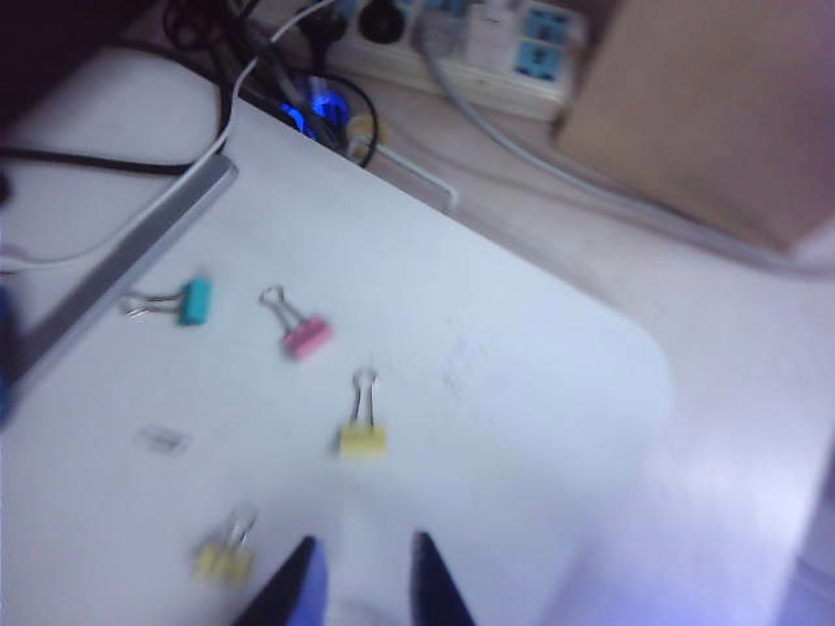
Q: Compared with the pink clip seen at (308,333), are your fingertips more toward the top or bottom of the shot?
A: Bottom.
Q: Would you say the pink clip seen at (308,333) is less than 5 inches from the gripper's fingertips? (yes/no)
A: No.
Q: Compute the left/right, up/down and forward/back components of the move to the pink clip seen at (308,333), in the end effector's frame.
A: 2.5 inches left, 3.8 inches down, 9.1 inches forward.
